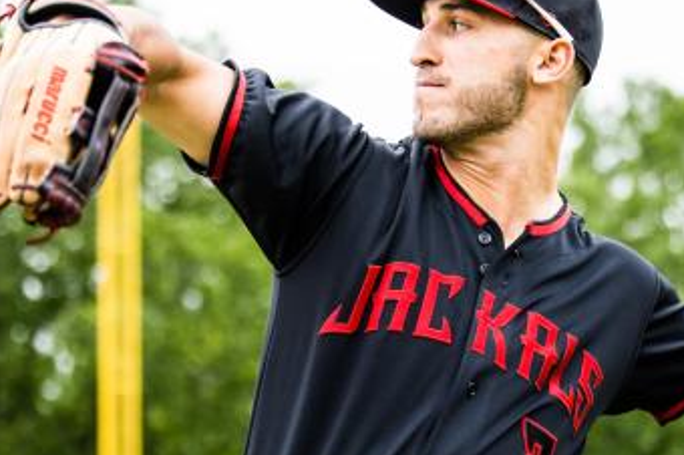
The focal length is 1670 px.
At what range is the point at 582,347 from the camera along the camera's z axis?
11.4 ft

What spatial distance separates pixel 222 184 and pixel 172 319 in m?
31.5

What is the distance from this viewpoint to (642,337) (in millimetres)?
3706

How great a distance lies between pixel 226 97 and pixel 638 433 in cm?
3393

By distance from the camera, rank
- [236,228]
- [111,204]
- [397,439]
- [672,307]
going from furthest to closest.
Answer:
[236,228] → [111,204] → [672,307] → [397,439]

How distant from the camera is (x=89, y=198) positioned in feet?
8.95

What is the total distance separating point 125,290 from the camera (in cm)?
1801

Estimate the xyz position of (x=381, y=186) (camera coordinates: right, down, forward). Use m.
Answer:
(0.08, -0.08, 3.33)

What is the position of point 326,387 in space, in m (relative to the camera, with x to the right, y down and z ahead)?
(-0.03, 0.31, 3.22)

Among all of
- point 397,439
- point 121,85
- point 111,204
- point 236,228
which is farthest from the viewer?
point 236,228

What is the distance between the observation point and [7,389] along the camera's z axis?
36.0m

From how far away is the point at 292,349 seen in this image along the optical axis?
3.28m

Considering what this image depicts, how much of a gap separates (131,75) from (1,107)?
0.21 meters

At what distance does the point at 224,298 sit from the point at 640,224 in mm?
9501

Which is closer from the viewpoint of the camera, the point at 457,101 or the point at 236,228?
the point at 457,101

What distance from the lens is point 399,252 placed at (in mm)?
3298

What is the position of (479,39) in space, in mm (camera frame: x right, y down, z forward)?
(284, -387, 3438)

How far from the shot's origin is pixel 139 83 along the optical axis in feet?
8.97

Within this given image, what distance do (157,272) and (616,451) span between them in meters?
10.7

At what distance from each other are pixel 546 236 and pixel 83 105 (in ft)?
4.07

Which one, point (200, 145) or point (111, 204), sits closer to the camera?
point (200, 145)

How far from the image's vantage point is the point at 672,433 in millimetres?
36435

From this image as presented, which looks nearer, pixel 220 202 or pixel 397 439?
pixel 397 439
